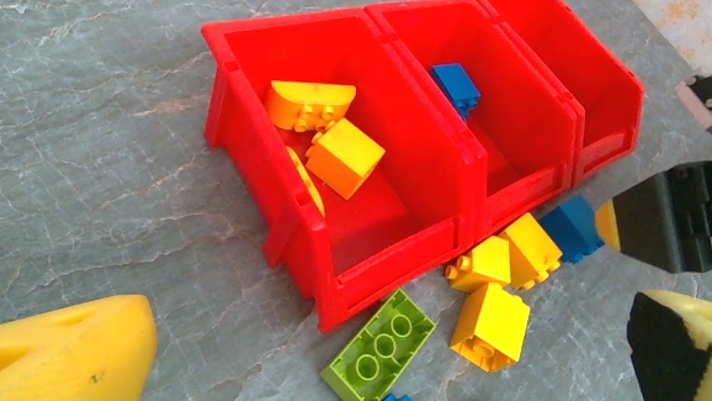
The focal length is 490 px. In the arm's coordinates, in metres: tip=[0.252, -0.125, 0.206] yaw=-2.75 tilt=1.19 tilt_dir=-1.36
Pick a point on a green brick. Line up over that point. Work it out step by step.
Green brick: pixel (361, 374)
Where the gripper would land: below the picture
Error right in the picture ≈ 0.063 m
Error up in the picture ≈ 0.037 m
Picture right, in the arm's axes = (cos(yaw), sin(yaw)) = (cos(-2.75), sin(-2.75)) = (-0.924, -0.382)
Picture up, in the arm's axes = (-sin(yaw), cos(yaw)) = (0.382, -0.924)
Move = error right × picture right + error up × picture up = 0.063 × (-0.924, -0.382) + 0.037 × (0.382, -0.924) = (-0.044, -0.058) m
Target = tip + move = (0.252, -0.125) + (-0.044, -0.058) = (0.208, -0.183) m
Distance to move = √((-0.044)² + (-0.058)²) = 0.073 m
Lined up before moving (within 0.02 m)? 0.073 ≥ 0.02, so no
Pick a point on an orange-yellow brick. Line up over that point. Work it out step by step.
Orange-yellow brick: pixel (537, 254)
Where the gripper would land: below the picture
Error right in the picture ≈ 0.184 m
Error up in the picture ≈ 0.122 m
Picture right, in the arm's axes = (cos(yaw), sin(yaw)) = (cos(-2.75), sin(-2.75)) = (-0.924, -0.382)
Picture up, in the arm's axes = (-sin(yaw), cos(yaw)) = (0.382, -0.924)
Move = error right × picture right + error up × picture up = 0.184 × (-0.924, -0.382) + 0.122 × (0.382, -0.924) = (-0.123, -0.183) m
Target = tip + move = (0.252, -0.125) + (-0.123, -0.183) = (0.129, -0.308) m
Distance to move = √((-0.123)² + (-0.183)²) = 0.220 m
Lined up before moving (within 0.02 m)? 0.220 ≥ 0.02, so no
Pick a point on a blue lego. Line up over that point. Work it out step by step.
Blue lego: pixel (452, 78)
Where the gripper would land: below the picture
Error right in the picture ≈ 0.127 m
Error up in the picture ≈ 0.271 m
Picture right, in the arm's axes = (cos(yaw), sin(yaw)) = (cos(-2.75), sin(-2.75)) = (-0.924, -0.382)
Picture up, in the arm's axes = (-sin(yaw), cos(yaw)) = (0.382, -0.924)
Move = error right × picture right + error up × picture up = 0.127 × (-0.924, -0.382) + 0.271 × (0.382, -0.924) = (-0.014, -0.299) m
Target = tip + move = (0.252, -0.125) + (-0.014, -0.299) = (0.238, -0.424) m
Distance to move = √((-0.014)² + (-0.299)²) = 0.299 m
Lined up before moving (within 0.02 m)? 0.299 ≥ 0.02, so no
